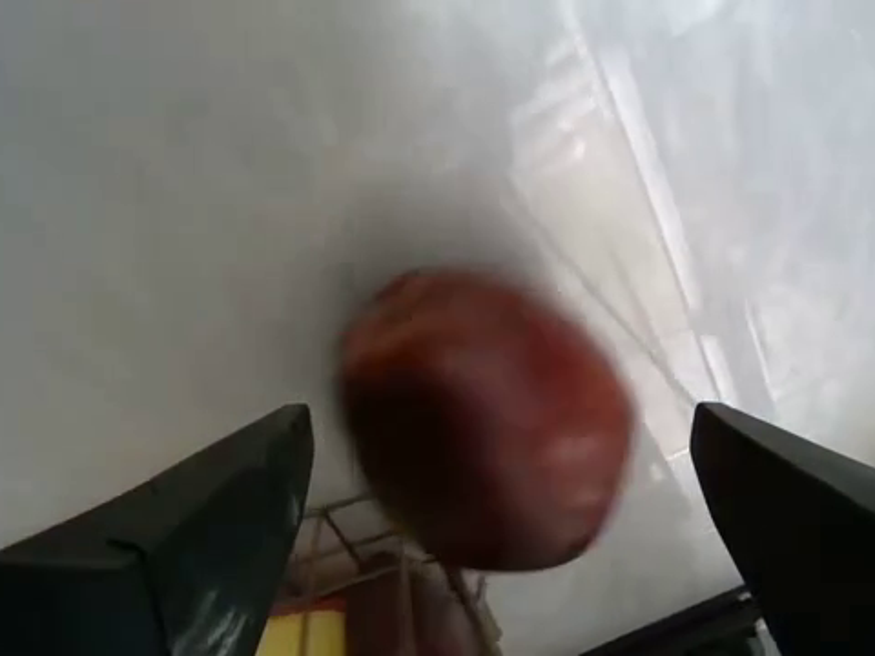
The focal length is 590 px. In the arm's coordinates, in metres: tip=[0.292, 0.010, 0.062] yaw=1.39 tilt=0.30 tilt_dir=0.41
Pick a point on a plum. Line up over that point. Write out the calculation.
Plum: at (485, 447)
Spot straight below the gripper: (478, 356)
Gap right in the image: about 0.000 m
Gap up in the image: about -0.017 m
Image right, in the arm's axes = (cos(yaw), sin(yaw)) = (cos(1.39), sin(1.39)) = (0.180, 0.984)
Image up, in the arm's axes = (-sin(yaw), cos(yaw)) = (-0.984, 0.180)
Move = gap right * image right + gap up * image up = 0.000 * (0.180, 0.984) + (-0.017) * (-0.984, 0.180) = (0.017, -0.003) m
Target = tip + move = (0.292, 0.010) + (0.017, -0.003) = (0.309, 0.007) m
Length of the move = sqrt(0.017^2 + (-0.003)^2) = 0.017 m
Lined up before moving (within 0.02 m)? 0.017 < 0.02, so yes
